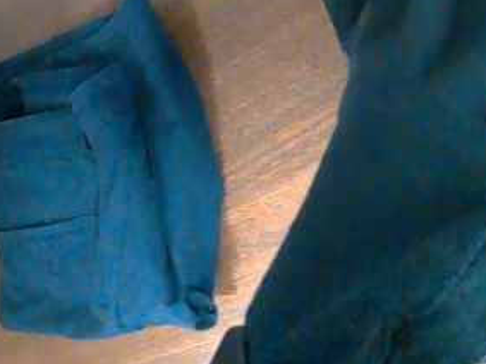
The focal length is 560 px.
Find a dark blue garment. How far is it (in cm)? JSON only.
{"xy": [83, 112], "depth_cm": 42.5}
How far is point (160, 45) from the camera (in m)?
0.427
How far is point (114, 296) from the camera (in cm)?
44.9
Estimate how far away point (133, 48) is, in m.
0.436
